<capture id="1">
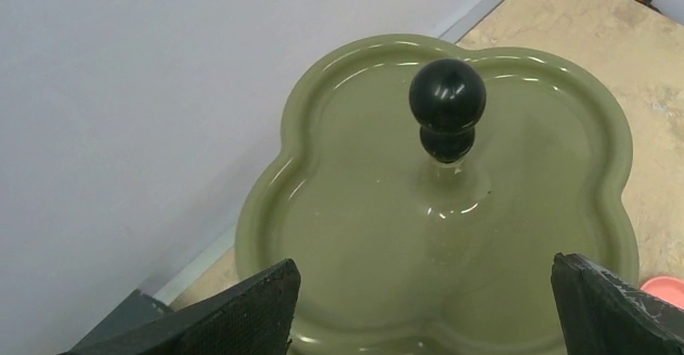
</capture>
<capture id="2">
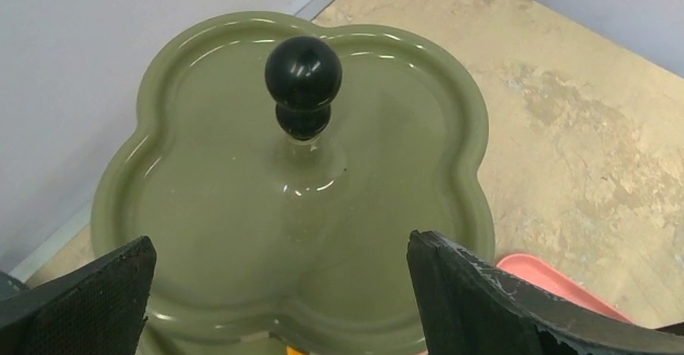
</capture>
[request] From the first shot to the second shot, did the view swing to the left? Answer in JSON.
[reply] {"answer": "no"}
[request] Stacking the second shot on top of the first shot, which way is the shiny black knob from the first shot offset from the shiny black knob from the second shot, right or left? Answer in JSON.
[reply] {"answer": "right"}
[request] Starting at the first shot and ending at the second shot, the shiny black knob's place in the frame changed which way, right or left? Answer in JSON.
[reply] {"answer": "left"}
